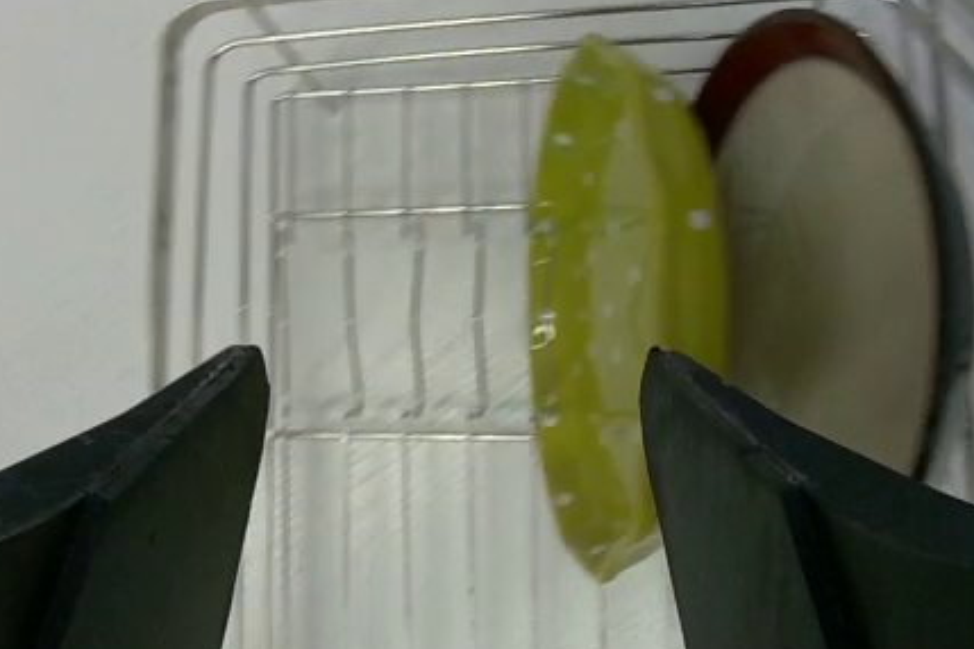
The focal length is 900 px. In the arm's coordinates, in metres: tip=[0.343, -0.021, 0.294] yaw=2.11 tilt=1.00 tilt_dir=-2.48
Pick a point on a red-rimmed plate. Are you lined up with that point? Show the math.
Red-rimmed plate: pixel (845, 259)
Spot straight below the gripper: (574, 361)
Offset right in the picture ≈ 0.097 m
Offset up in the picture ≈ 0.031 m
Picture right, in the arm's axes = (cos(yaw), sin(yaw)) = (cos(2.11), sin(2.11)) = (-0.513, 0.858)
Picture up, in the arm's axes = (-sin(yaw), cos(yaw)) = (-0.858, -0.513)
Move = offset right × picture right + offset up × picture up = 0.097 × (-0.513, 0.858) + 0.031 × (-0.858, -0.513) = (-0.076, 0.067) m
Target = tip + move = (0.343, -0.021) + (-0.076, 0.067) = (0.267, 0.046) m
Length of the move = √((-0.076)² + 0.067²) = 0.101 m
Lined up (within 0.02 m)? 0.101 ≥ 0.02, so no
